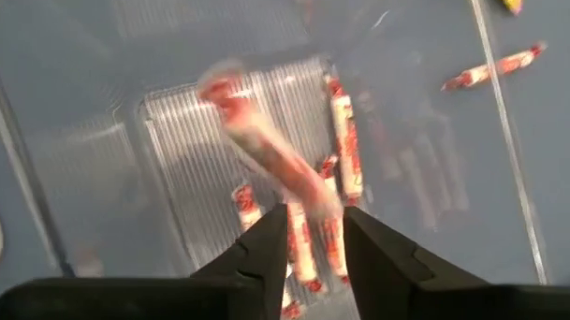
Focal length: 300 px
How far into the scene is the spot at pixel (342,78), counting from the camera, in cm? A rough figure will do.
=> 21 centimeters.
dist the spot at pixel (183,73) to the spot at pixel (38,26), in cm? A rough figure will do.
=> 8 centimeters.
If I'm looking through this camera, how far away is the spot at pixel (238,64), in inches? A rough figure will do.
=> 7 inches.
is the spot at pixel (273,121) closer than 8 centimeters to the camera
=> No.
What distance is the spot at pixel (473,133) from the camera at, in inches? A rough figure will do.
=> 9 inches.
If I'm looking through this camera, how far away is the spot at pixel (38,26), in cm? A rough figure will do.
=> 16 centimeters.
